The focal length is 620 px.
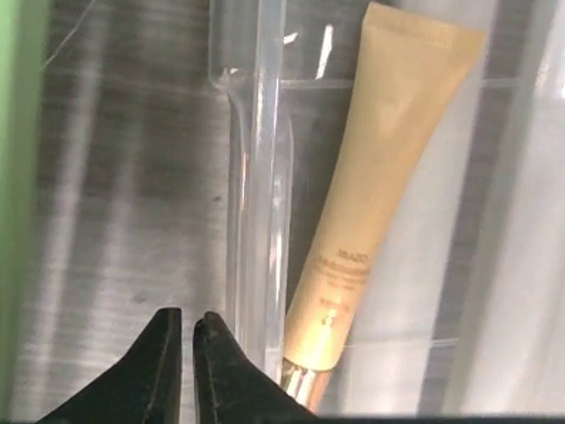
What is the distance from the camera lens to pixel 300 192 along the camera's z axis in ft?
0.615

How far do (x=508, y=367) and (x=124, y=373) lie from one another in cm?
17.0

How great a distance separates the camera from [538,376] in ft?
0.765

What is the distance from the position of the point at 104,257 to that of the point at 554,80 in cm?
14.4

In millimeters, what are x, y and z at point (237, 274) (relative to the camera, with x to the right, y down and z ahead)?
(-14, 20, 192)

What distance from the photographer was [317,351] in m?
0.190

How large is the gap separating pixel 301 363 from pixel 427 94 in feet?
0.284

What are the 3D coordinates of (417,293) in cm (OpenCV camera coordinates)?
(4.3, 2.7, 20.9)

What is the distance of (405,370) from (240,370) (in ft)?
0.421

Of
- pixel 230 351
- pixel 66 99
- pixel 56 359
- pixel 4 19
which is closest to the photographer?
pixel 4 19

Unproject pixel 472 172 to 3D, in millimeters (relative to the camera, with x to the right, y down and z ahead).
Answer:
(58, -12, 200)

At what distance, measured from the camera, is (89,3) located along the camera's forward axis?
15.8cm

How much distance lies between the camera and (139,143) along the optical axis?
17.2 cm

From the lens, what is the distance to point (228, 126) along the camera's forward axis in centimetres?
17.7

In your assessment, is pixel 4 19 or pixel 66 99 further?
pixel 66 99

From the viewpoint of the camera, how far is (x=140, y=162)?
17.4 cm

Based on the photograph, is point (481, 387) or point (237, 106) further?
point (481, 387)

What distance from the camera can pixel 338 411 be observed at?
214 mm

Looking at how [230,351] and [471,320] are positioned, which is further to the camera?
[471,320]

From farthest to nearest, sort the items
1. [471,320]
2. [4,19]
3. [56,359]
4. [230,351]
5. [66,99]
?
[471,320], [56,359], [66,99], [230,351], [4,19]

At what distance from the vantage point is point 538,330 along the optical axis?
0.745 ft

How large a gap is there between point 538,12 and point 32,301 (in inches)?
6.69
